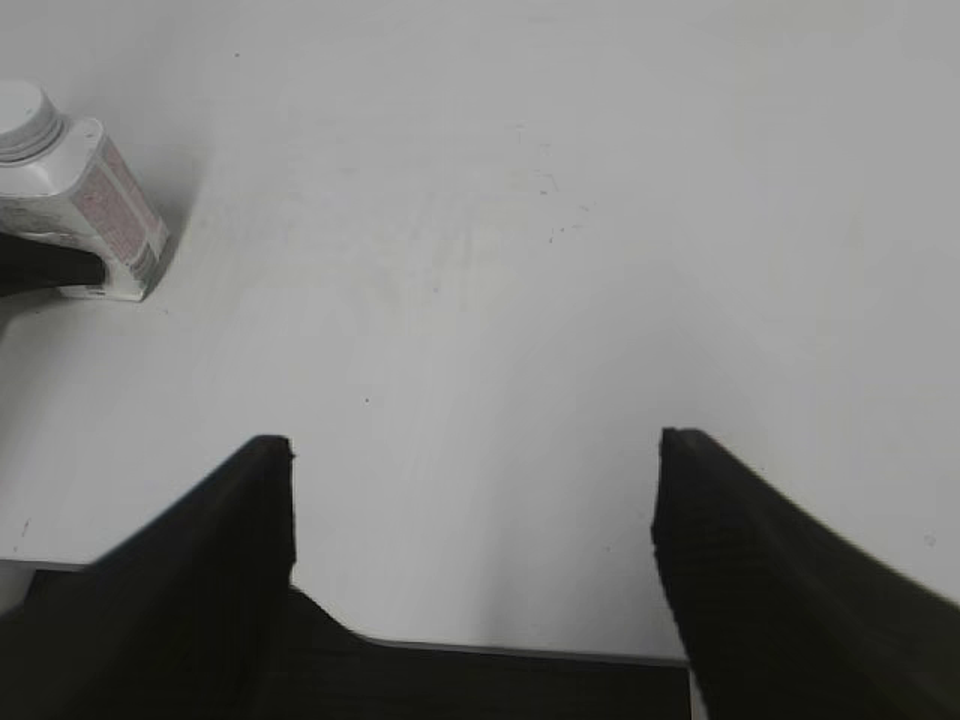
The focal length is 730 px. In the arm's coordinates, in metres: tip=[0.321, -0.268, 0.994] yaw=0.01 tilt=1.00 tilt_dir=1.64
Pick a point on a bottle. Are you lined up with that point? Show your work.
Bottle: pixel (71, 194)
Spot straight below the gripper: (515, 683)
Gap right in the image ≈ -0.214 m
Gap up in the image ≈ 0.220 m
Image right, in the arm's axes = (cos(yaw), sin(yaw)) = (cos(0.01), sin(0.01)) = (1.000, 0.010)
Image up, in the arm's axes = (-sin(yaw), cos(yaw)) = (-0.010, 1.000)
Move = gap right × image right + gap up × image up = -0.214 × (1.000, 0.010) + 0.220 × (-0.010, 1.000) = (-0.216, 0.218) m
Target = tip + move = (0.321, -0.268) + (-0.216, 0.218) = (0.105, -0.050) m
Distance to move = √((-0.216)² + 0.218²) = 0.307 m
Lined up (within 0.02 m)? 0.307 ≥ 0.02, so no
